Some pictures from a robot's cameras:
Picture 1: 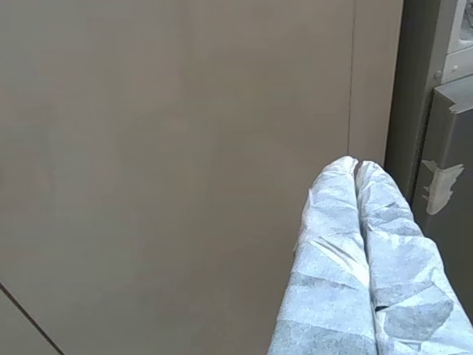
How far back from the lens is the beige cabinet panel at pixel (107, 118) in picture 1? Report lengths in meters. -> 0.436
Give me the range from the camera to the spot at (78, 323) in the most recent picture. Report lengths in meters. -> 0.573
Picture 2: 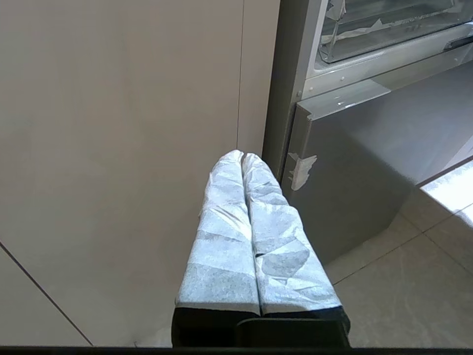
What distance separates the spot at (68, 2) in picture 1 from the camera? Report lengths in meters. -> 0.371
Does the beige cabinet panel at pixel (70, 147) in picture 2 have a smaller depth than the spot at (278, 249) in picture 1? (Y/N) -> Y.
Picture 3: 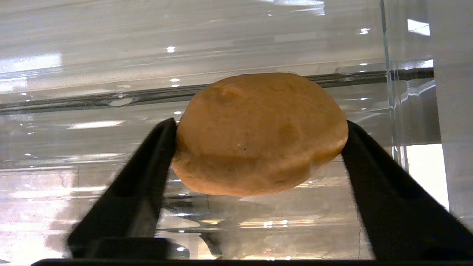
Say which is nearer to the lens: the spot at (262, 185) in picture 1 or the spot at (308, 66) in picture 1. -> spot at (308, 66) in picture 1
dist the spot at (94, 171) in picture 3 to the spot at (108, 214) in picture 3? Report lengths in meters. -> 0.166
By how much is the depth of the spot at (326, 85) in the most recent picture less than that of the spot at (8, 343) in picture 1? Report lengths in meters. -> 0.359
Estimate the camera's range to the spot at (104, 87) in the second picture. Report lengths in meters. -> 0.394
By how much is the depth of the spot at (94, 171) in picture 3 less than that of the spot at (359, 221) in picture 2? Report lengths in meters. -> 0.816
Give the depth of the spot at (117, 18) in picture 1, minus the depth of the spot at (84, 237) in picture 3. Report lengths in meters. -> 0.330
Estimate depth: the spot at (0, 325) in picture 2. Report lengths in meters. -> 0.537
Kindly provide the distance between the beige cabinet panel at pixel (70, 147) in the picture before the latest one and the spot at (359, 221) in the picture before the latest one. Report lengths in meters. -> 0.883
